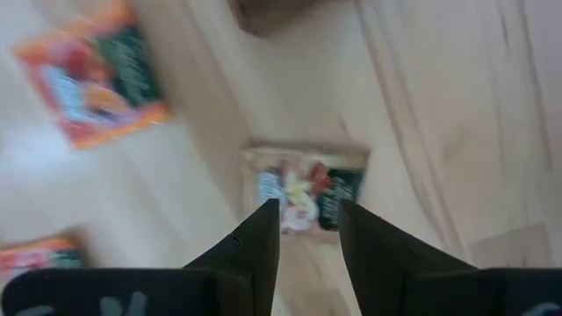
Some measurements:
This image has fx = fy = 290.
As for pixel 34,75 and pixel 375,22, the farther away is pixel 34,75.
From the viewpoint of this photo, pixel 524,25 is 13.7 cm away.
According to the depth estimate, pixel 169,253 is 20.4 cm from the camera.
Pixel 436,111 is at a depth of 15.4 cm.
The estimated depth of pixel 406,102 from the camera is 15.4 cm.
